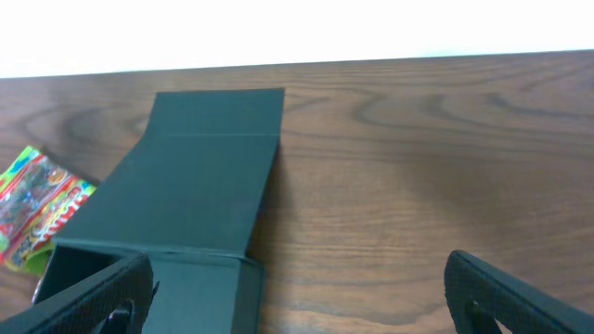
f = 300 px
Looking through the camera, the surface at (x=467, y=281) is about 0.082 metres away.
Looking at the surface at (x=537, y=191) and the surface at (x=100, y=91), the one further back is the surface at (x=100, y=91).
The estimated depth of the surface at (x=102, y=162) from the camera is 0.425 metres.
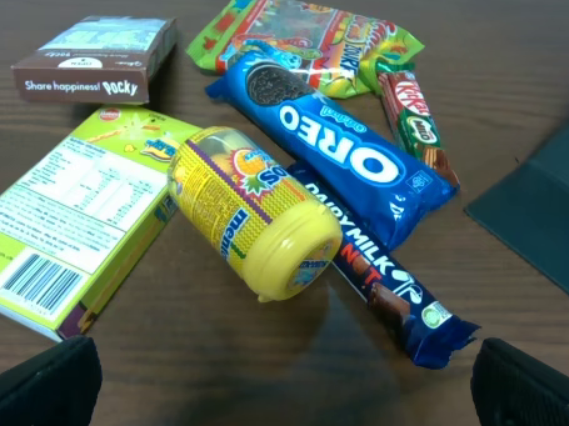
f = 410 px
Looking through the camera, the surface at (x=357, y=341) is about 0.211 metres away.
Looking at the surface at (x=106, y=19) and the surface at (x=335, y=155), the one further back is the surface at (x=106, y=19).
The estimated depth of the surface at (x=11, y=166) from the camera is 0.267 metres.
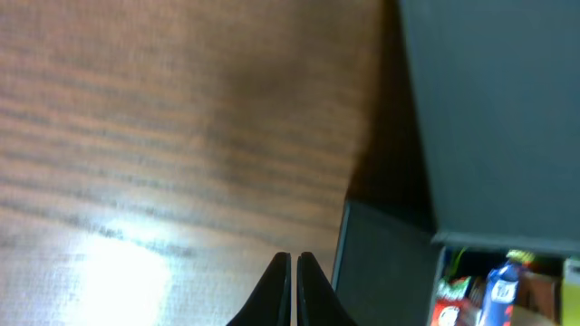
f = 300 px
Looking through the camera, the surface at (x=214, y=223) is about 0.168 metres away.
Looking at the surface at (x=108, y=204) and the surface at (x=272, y=233), the one further back is the surface at (x=272, y=233).
The estimated depth of the surface at (x=414, y=183) from the camera is 0.199 metres.
